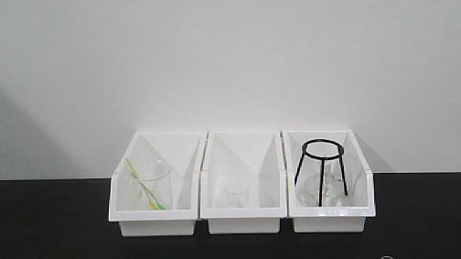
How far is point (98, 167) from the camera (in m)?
1.009
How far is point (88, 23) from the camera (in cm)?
88.2
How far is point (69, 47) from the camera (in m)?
0.899
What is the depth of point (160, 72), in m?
0.916
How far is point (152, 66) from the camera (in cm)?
90.9
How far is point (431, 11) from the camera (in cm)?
89.5
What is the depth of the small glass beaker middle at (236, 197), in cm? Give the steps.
Edge pixels: (224, 197), (249, 197)
Physical span ~ 5.2 cm
Span in the image = 249 - 224 = 25 px
Focal length ~ 450 px
Distance from the camera = focal length * physical span / span in the image = 450 * 5.2 / 25 = 93.6 cm
